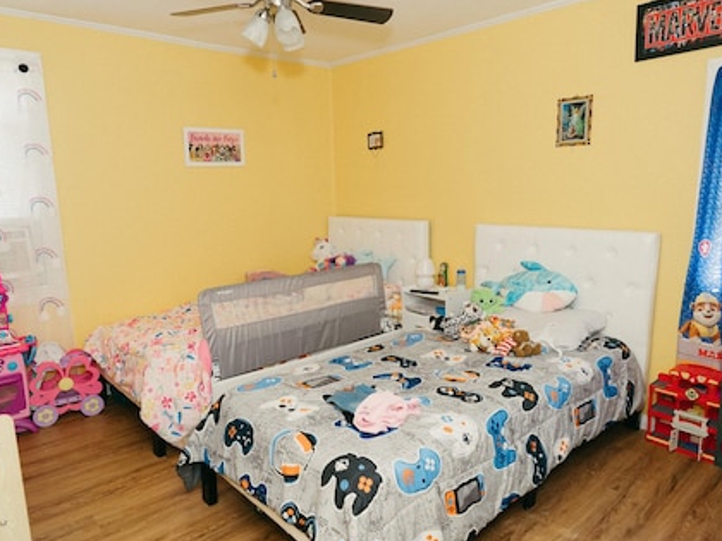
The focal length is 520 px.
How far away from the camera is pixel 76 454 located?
9.68 ft

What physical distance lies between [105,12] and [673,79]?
3.36 m

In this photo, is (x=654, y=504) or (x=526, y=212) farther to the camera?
(x=526, y=212)

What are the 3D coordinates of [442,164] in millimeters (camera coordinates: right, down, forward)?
(625, -812, 3963)

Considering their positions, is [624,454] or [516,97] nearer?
[624,454]

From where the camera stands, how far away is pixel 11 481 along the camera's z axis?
1.46 meters

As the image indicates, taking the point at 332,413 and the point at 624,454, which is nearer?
the point at 332,413

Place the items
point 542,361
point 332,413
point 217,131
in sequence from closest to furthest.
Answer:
point 332,413 → point 542,361 → point 217,131

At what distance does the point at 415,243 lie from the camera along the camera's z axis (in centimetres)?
410

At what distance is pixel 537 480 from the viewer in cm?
224

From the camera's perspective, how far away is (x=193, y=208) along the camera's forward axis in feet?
13.3

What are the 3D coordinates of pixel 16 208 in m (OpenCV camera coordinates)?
(-2.20, -0.39, 3.30)

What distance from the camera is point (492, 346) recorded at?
2.79m

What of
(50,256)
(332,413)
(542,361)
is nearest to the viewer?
(332,413)

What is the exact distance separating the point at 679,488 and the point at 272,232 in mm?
3391

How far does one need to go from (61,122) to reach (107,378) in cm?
172

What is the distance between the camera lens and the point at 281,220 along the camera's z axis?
458 centimetres

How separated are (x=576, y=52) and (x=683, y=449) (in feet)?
7.73

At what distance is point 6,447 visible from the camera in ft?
4.78

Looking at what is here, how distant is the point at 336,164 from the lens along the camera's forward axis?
488 cm

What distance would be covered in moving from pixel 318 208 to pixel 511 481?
326cm

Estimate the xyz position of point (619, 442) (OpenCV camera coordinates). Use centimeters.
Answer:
(148, 98, 294)

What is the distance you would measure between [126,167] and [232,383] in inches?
76.0
